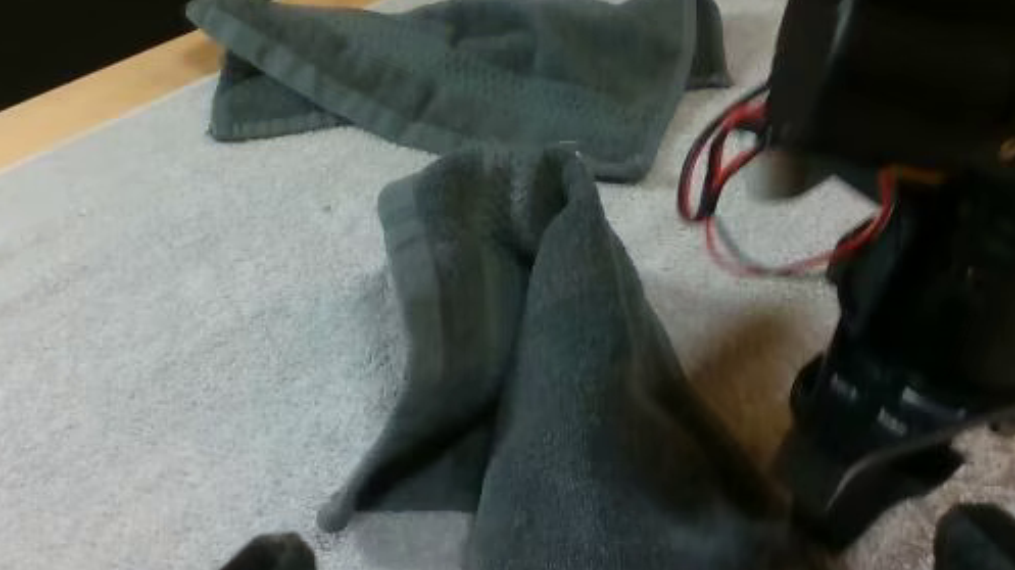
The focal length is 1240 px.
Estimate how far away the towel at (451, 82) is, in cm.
69.9
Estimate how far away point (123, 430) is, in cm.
53.4
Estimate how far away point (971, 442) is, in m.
0.52
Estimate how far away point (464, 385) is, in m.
0.49
